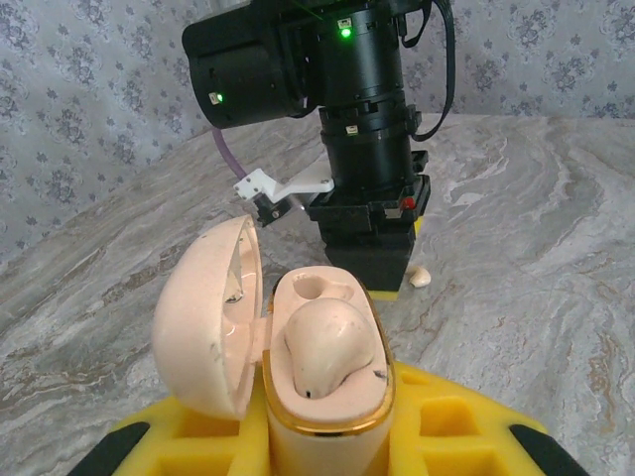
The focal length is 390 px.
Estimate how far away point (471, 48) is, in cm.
60.7
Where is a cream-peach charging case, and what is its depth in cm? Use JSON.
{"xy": [212, 336], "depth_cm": 5.9}
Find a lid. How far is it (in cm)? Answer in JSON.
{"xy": [210, 299], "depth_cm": 6.1}
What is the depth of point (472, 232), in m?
0.381
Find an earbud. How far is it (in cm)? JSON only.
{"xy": [329, 341], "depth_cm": 6.2}
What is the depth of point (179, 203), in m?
0.524
